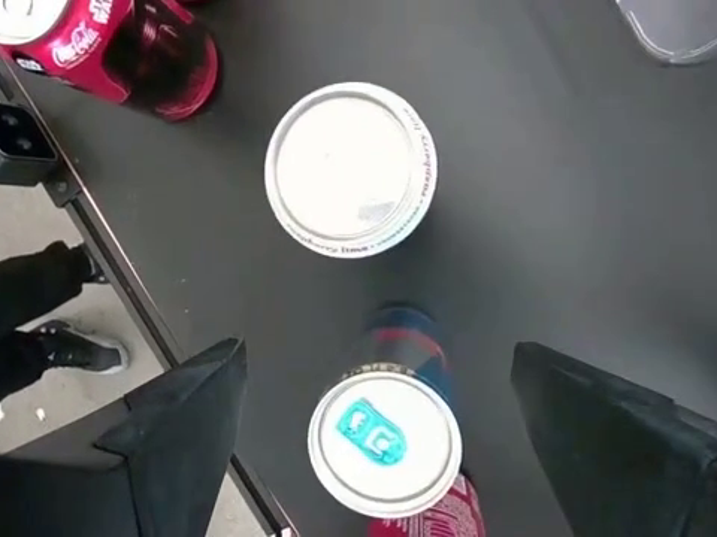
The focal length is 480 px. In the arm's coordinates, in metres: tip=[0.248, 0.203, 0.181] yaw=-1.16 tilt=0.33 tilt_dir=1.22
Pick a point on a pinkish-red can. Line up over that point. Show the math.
Pinkish-red can: at (127, 49)
Going straight down, the gripper lands at: (426, 263)
Offset right in the picture ≈ -0.130 m
Offset up in the picture ≈ 0.104 m
Picture right, in the arm's axes = (cos(yaw), sin(yaw)) = (cos(-1.16), sin(-1.16)) = (0.399, -0.917)
Picture up, in the arm's axes = (-sin(yaw), cos(yaw)) = (0.917, 0.399)
Move = offset right × picture right + offset up × picture up = -0.130 × (0.399, -0.917) + 0.104 × (0.917, 0.399) = (0.043, 0.161) m
New position = tip + move = (0.248, 0.203) + (0.043, 0.161) = (0.291, 0.364) m
Distance to move = √(0.043² + 0.161²) = 0.167 m
Lined up to begin with (within 0.02 m)? 0.167 ≥ 0.02, so no
